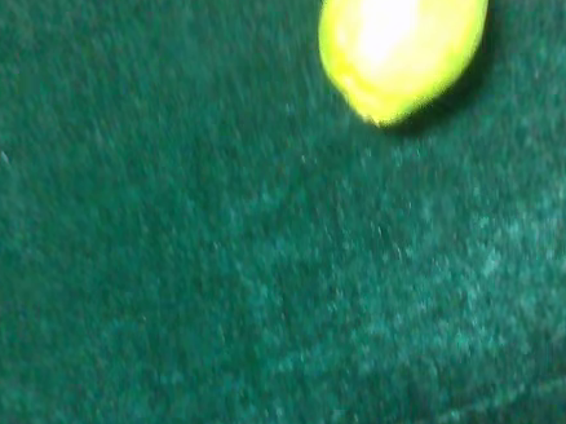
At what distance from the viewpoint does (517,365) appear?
35.4cm

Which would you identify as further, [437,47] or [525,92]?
[525,92]

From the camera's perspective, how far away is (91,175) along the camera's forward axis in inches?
13.76

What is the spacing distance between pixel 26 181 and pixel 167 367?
0.104 m

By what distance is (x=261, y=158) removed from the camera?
0.354 meters

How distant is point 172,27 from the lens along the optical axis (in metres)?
0.356

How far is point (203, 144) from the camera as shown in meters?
0.353

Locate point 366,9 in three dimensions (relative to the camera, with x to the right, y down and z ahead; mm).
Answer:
(32, -78, 307)

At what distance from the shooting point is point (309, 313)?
1.150 feet

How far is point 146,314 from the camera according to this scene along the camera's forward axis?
34.7 centimetres

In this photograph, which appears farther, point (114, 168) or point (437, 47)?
point (114, 168)

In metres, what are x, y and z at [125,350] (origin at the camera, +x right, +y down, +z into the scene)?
(-0.070, 0.062, 0.345)

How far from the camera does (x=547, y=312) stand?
356 millimetres

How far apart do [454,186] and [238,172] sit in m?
0.097

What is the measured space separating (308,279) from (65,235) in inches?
4.34

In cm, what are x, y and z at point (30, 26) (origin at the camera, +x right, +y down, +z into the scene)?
(-11.3, -8.3, 35.3)

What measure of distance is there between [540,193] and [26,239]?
23.0cm

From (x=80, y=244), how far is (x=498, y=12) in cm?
21.5

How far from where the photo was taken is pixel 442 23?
30.4cm

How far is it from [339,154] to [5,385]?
180 mm
